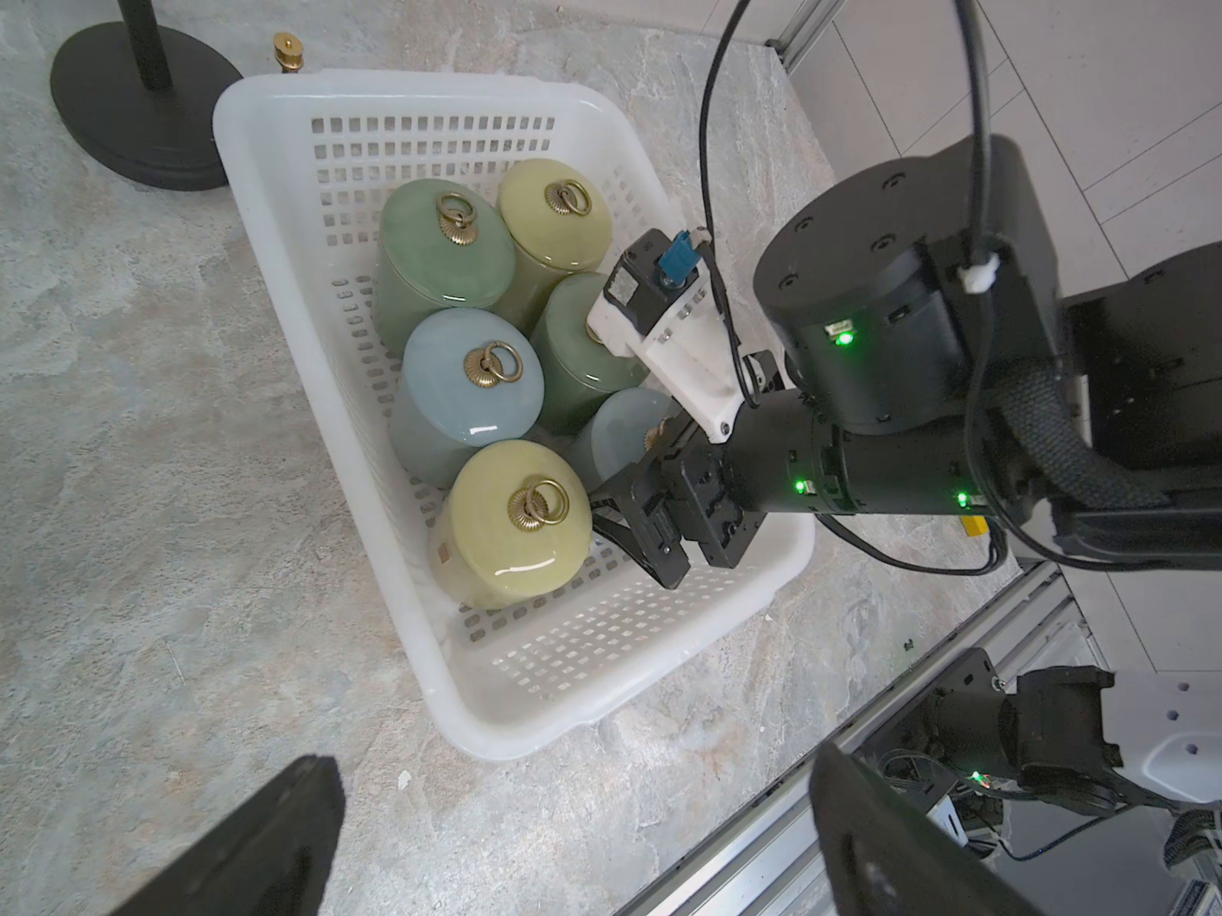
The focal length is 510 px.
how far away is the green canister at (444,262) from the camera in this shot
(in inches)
It's roughly 11.8 in from the lens.

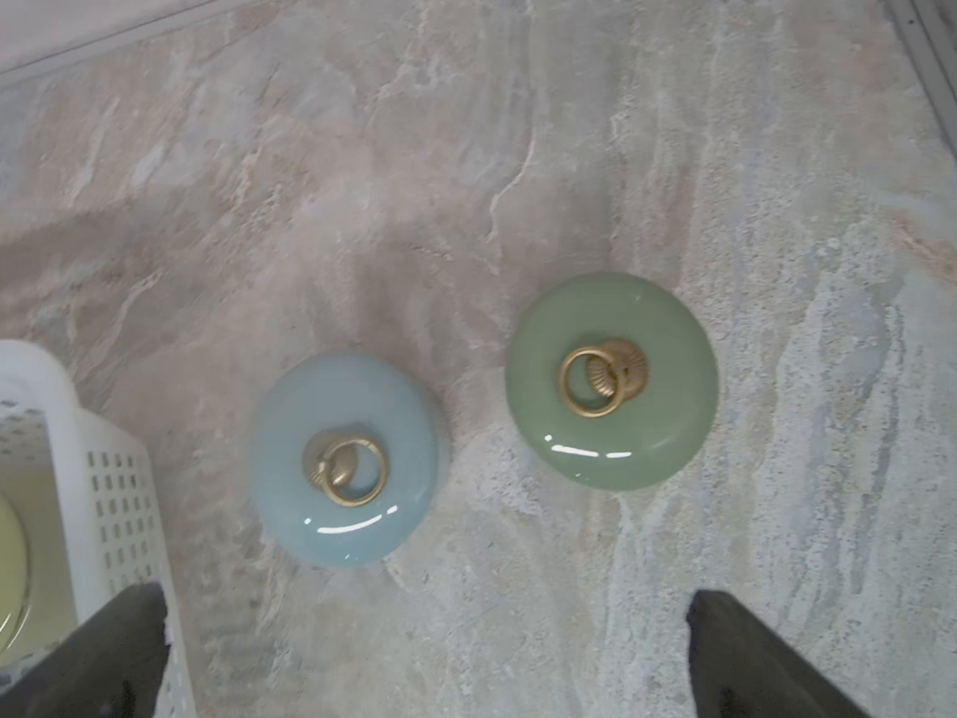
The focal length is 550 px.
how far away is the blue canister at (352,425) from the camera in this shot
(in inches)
It's roughly 8.6 in from the lens.

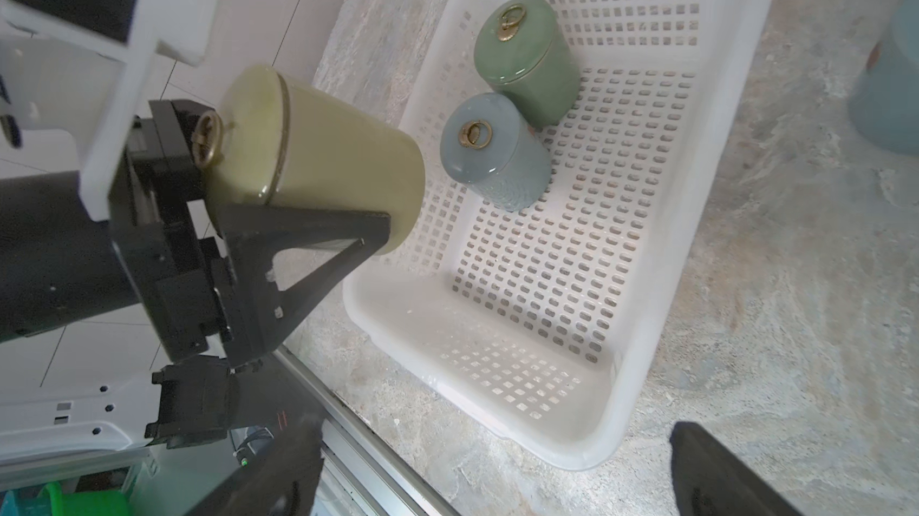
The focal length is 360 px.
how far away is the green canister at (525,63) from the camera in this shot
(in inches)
It's roughly 12.3 in from the lens.

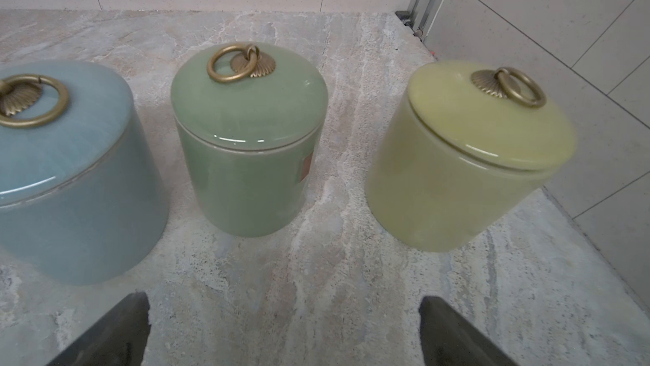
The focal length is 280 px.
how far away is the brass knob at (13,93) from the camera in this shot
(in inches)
It's roughly 4.6 in from the lens.

